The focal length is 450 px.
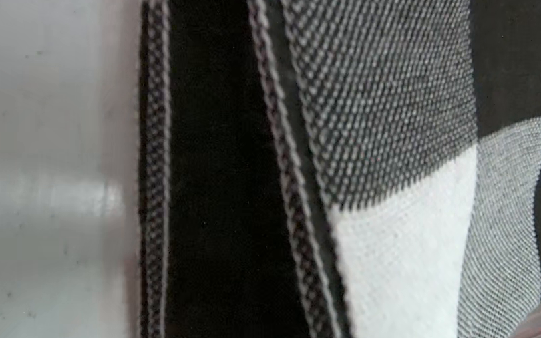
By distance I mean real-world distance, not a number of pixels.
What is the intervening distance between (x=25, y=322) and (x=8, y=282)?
0.035 ft

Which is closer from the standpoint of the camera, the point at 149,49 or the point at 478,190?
the point at 149,49

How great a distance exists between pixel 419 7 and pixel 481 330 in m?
0.118

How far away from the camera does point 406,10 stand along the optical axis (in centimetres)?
9.5

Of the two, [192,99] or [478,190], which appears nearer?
[192,99]

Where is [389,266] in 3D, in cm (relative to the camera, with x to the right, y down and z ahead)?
(2.8, 2.1, 10.1)

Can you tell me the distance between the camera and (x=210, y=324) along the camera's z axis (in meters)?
0.119

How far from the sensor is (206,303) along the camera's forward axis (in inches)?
4.65

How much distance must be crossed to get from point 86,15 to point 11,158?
3.1 centimetres

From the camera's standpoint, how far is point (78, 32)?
101mm

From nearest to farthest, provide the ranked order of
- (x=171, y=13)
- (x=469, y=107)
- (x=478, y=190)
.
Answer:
(x=171, y=13) < (x=469, y=107) < (x=478, y=190)

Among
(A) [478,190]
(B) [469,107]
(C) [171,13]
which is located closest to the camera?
(C) [171,13]

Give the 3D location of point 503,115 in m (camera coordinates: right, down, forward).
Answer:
(0.081, -0.017, 0.142)

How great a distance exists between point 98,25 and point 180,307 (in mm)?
63

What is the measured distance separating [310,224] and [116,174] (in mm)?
51

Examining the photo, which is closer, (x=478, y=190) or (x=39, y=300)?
(x=39, y=300)

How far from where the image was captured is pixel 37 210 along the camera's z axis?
0.110m

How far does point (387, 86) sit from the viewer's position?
0.316 ft

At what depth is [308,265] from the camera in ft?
0.294

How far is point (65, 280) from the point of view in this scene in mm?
118

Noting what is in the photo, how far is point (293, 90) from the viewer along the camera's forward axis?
90 mm

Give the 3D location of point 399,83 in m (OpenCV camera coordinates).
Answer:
(0.030, -0.018, 0.098)

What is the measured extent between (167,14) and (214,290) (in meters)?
0.062
